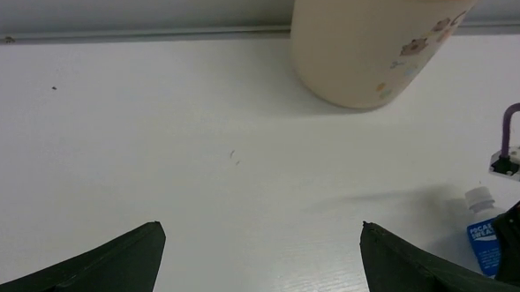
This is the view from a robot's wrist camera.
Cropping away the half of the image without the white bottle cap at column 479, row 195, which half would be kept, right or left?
right

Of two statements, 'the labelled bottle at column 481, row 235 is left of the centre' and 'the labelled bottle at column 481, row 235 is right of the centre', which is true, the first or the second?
the second

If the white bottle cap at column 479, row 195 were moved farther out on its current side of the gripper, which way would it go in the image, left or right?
right

